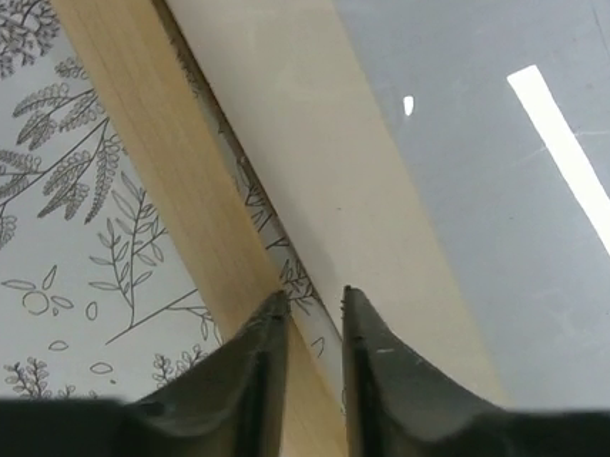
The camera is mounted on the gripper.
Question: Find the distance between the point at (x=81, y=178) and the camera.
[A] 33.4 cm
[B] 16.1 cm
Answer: B

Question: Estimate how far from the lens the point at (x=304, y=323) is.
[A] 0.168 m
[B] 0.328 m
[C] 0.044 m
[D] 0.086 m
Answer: A

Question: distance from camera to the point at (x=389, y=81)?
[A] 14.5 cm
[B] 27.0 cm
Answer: A

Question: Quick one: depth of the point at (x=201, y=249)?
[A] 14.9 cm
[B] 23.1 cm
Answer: A

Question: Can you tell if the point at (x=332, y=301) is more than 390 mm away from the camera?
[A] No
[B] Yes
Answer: A

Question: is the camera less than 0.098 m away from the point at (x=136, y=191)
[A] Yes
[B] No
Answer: B

